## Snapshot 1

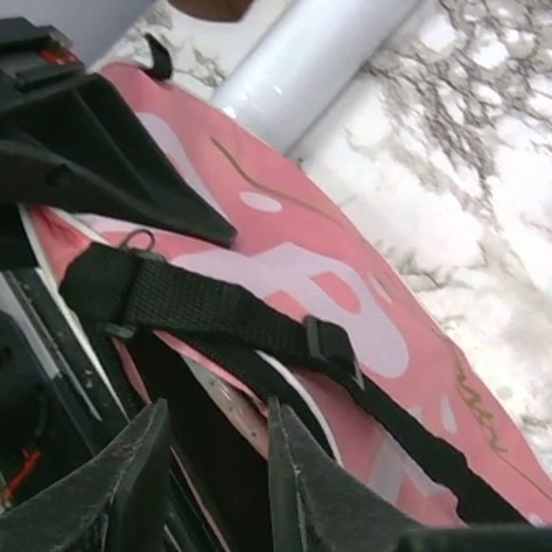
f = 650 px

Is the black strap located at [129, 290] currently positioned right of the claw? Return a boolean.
False
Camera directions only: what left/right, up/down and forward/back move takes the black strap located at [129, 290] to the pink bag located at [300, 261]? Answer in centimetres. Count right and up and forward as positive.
[+5.4, +1.8, +8.6]
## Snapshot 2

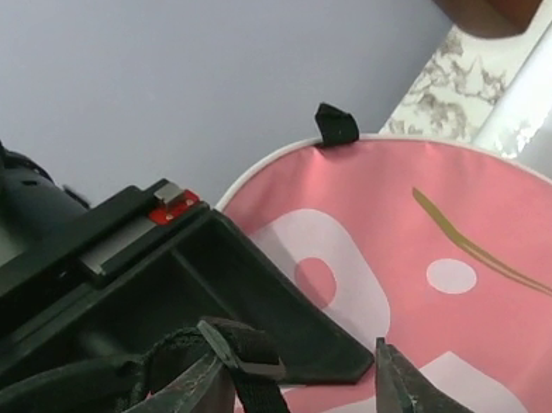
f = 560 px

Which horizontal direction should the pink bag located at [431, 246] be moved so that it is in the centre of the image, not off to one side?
left
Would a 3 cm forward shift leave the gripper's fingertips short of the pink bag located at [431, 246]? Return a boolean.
True
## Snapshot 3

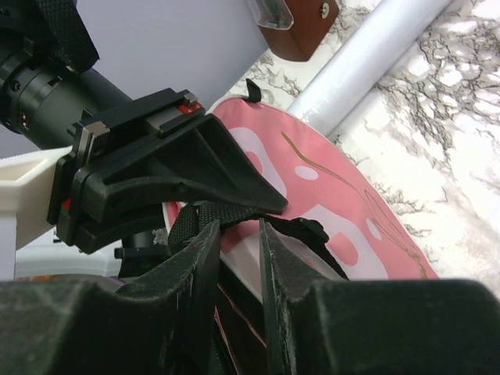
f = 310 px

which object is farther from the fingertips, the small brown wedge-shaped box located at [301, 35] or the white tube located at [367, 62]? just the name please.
small brown wedge-shaped box
